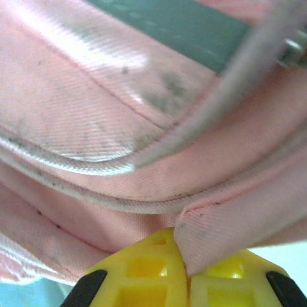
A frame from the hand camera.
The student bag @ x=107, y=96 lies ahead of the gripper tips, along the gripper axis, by 18 millimetres.
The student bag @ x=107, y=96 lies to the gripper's left.
